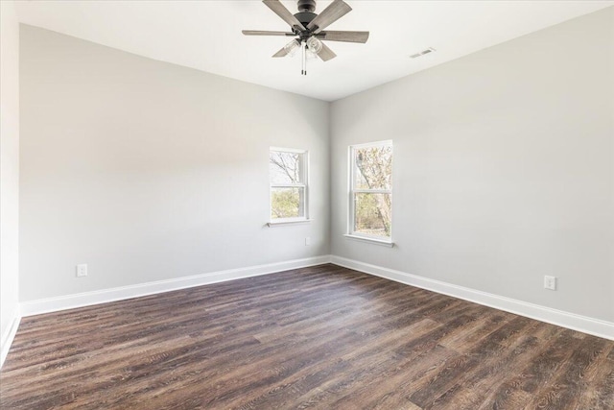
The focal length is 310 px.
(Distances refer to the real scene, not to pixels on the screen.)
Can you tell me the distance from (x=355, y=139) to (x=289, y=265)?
2263 millimetres

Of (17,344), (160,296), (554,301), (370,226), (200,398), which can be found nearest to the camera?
(200,398)

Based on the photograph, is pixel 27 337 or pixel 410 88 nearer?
pixel 27 337

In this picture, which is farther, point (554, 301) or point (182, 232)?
point (182, 232)

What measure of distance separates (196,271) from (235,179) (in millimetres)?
1348

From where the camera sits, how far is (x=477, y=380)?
6.63ft

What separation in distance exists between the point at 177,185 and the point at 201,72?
1513 millimetres

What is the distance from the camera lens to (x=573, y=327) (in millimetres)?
2777

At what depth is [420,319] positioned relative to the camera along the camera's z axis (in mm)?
3004

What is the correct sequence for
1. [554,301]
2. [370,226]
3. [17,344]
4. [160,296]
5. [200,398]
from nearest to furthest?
[200,398]
[17,344]
[554,301]
[160,296]
[370,226]

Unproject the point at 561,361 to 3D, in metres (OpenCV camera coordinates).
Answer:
(1.86, 1.14, 2.25)

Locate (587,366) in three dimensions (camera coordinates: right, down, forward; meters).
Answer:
(2.00, 1.15, 2.19)

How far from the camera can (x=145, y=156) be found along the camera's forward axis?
143 inches

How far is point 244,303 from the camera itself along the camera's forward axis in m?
3.41

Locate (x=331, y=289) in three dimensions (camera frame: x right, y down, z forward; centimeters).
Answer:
(31, 108, 393)

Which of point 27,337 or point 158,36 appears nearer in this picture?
point 27,337

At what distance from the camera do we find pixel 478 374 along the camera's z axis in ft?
6.84

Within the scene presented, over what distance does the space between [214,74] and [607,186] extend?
437cm

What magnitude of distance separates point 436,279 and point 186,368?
3.00 meters

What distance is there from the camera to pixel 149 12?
2738 mm

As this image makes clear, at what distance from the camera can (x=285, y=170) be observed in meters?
4.99

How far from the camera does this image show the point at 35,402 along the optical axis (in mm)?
1780

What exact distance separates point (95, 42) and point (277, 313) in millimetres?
3461
